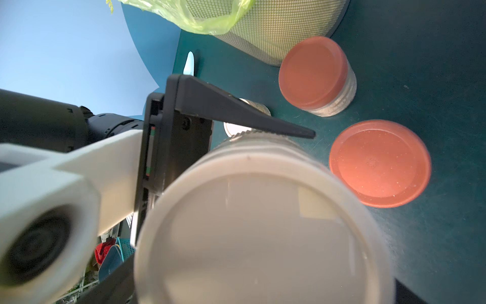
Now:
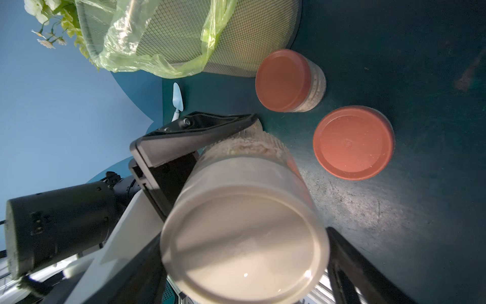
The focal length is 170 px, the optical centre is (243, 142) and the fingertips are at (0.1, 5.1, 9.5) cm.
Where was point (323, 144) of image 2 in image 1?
[342, 156]
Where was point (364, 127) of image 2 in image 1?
[398, 149]
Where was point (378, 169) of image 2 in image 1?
[402, 201]
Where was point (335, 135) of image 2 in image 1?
[359, 149]
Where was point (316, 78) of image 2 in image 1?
[350, 81]
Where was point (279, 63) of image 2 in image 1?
[314, 51]
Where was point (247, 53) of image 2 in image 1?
[276, 35]
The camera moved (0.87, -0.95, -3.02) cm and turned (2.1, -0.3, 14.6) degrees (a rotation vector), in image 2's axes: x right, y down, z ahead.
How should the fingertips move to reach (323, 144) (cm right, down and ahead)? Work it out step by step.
Match in image 1: (342, 156)
Lens distortion: small
With the camera's turn undone = (342, 156) rotated by (-2.1, 0.3, -14.6) degrees = (344, 137)
Disparity in x = 344 - 323 = 21 px
Pixels from centre = 344 - 243 = 101 px
Depth = (focal length * move right - pixels from centre * move ahead) / disparity = (170 * 0.87 - 101 * (-3.02)) / 21 = (147.9 - (-305.02)) / 21 = 452.92 / 21 = 21.6 cm
Right of the camera = (x - centre x) * depth / focal length = (323 - 243) * 21.6 / 170 = 10.2 cm
Down from the camera = (y - centre y) * depth / focal length = (144 - 142) * 21.6 / 170 = 0.3 cm
Offset = (right, down, depth) - fingertips = (10.2, 0.3, 21.6) - (0.1, 5.1, 9.5) = (10.1, -4.8, 12.1) cm
Between the fingers? no
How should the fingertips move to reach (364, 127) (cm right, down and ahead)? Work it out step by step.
Match in image 1: (398, 149)
Lens distortion: small
With the camera's turn undone = (398, 149) rotated by (-2.1, 0.3, -14.6) degrees = (397, 116)
Disparity in x = 397 - 364 = 33 px
Pixels from centre = 397 - 243 = 154 px
Depth = (focal length * move right - pixels from centre * move ahead) / disparity = (170 * 0.87 - 154 * (-3.02)) / 33 = (147.9 - (-465.08)) / 33 = 612.98 / 33 = 18.6 cm
Right of the camera = (x - centre x) * depth / focal length = (364 - 243) * 18.6 / 170 = 13.2 cm
Down from the camera = (y - centre y) * depth / focal length = (127 - 142) * 18.6 / 170 = -1.6 cm
Offset = (right, down, depth) - fingertips = (13.2, -1.6, 18.6) - (0.1, 5.1, 9.5) = (13.1, -6.7, 9.1) cm
Between the fingers? no
